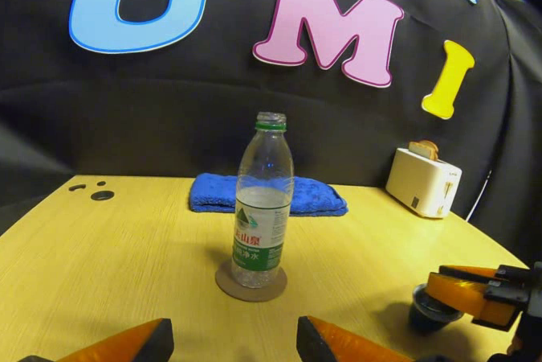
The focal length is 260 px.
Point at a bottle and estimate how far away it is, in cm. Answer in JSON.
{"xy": [266, 166], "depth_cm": 23.3}
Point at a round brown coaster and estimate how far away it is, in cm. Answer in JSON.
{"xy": [248, 294], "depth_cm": 29.4}
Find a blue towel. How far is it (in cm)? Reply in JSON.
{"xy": [213, 191], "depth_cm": 51.5}
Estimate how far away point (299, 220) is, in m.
0.490
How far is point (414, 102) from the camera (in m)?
0.541
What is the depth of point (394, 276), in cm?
34.1
